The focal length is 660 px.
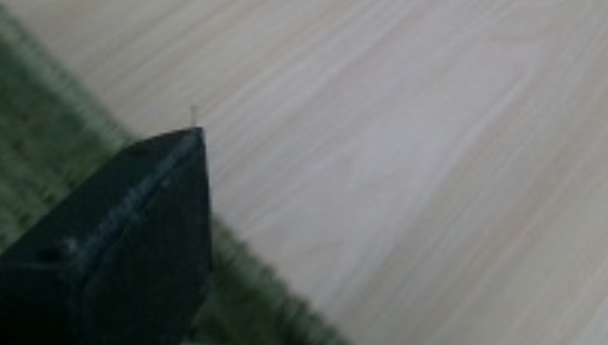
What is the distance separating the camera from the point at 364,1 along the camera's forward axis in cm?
30.6

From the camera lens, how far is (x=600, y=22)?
0.29 meters

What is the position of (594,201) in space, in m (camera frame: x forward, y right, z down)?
(0.253, 0.117, 0.012)

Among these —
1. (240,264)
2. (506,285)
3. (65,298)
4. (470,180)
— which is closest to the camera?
(65,298)

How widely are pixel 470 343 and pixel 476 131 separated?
8.8 cm

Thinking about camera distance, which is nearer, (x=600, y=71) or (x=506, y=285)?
(x=506, y=285)

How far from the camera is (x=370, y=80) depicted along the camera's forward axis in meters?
0.29

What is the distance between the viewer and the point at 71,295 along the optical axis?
0.223 ft

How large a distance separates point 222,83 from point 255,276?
0.581 feet

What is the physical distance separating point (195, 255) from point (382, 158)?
0.594ft

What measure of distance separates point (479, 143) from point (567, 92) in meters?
0.05

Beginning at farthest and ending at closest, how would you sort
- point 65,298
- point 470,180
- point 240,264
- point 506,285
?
1. point 470,180
2. point 506,285
3. point 240,264
4. point 65,298

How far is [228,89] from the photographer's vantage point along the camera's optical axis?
0.29 metres

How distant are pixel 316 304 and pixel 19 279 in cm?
18.5

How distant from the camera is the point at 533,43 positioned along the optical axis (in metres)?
0.29

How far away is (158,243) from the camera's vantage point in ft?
0.28

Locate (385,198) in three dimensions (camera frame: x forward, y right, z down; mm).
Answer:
(261, 33, 10)

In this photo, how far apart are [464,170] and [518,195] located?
2.4 cm

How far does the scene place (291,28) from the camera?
0.990 ft

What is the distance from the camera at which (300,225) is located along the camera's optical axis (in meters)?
0.26

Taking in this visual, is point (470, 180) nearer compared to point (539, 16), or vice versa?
point (470, 180)

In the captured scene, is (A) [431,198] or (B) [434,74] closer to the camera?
(A) [431,198]

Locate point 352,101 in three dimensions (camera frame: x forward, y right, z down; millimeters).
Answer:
(282, 21, -31)
